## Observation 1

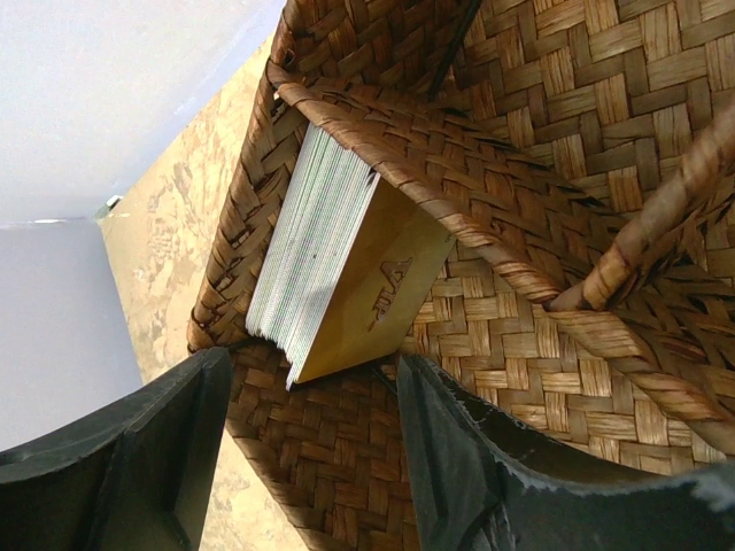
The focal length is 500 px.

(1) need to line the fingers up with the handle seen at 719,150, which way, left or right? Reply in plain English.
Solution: The handle seen at 719,150 lies to the gripper's right.
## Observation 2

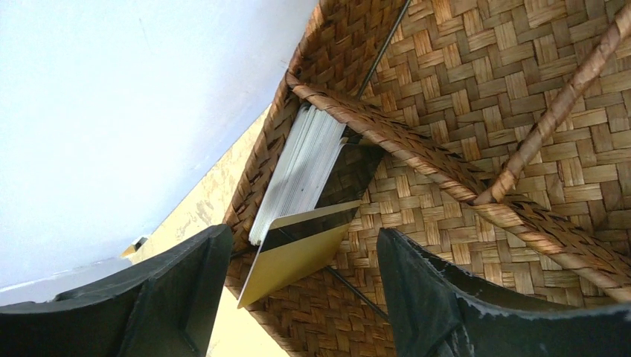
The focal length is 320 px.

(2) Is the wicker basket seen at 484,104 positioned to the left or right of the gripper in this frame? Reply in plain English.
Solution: The wicker basket seen at 484,104 lies to the gripper's right.
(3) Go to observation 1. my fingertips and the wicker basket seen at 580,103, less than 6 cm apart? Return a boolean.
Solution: False
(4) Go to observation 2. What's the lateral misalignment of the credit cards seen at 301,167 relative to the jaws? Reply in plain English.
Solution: The arm's lateral step to align the jaws with the credit cards seen at 301,167 is 0.2 cm to the left.
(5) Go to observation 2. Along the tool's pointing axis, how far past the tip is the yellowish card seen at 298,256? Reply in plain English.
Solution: Looking down the gripper's axis, the fingertips are behind the yellowish card seen at 298,256 by 0.6 cm.
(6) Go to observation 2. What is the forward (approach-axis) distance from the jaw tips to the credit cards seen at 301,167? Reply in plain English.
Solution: The gripper's remaining advance to be level with the credit cards seen at 301,167 is 3.1 cm.
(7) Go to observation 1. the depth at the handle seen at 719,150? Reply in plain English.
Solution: The distance between the lens and the handle seen at 719,150 is 7.0 cm.
